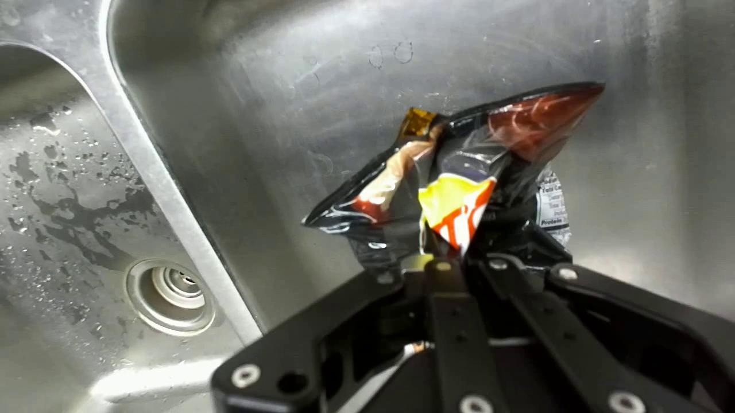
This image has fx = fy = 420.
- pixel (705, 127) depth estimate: 30.8 centimeters
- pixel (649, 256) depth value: 38.7 centimeters
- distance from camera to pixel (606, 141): 35.5 centimeters
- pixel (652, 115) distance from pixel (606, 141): 3.7 centimeters
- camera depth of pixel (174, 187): 28.8 centimeters
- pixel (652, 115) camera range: 33.7 centimeters
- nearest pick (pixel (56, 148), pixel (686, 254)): pixel (686, 254)
